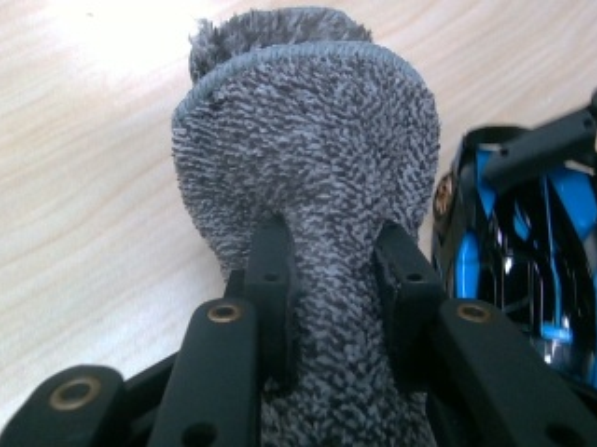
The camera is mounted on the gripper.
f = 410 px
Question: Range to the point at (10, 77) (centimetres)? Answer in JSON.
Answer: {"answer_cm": 19.0}

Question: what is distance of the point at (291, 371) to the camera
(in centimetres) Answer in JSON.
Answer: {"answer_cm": 7.3}

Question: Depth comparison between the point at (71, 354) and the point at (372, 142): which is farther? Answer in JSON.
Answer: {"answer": "point at (71, 354)"}

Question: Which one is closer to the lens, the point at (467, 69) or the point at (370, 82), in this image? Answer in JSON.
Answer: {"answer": "point at (370, 82)"}

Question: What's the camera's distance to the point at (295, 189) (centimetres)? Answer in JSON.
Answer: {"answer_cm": 8.4}

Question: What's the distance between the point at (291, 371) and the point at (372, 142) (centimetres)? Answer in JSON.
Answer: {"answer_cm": 4.9}

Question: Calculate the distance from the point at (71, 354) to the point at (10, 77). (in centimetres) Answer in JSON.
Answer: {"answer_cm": 13.8}

